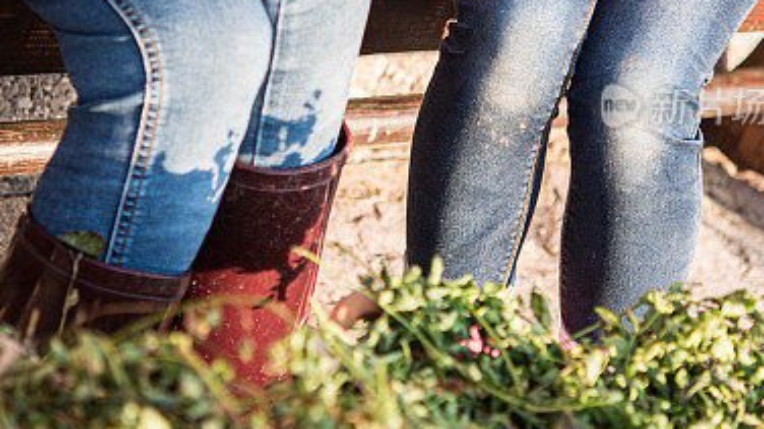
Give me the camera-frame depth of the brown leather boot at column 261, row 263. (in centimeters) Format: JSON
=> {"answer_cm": 164.1}
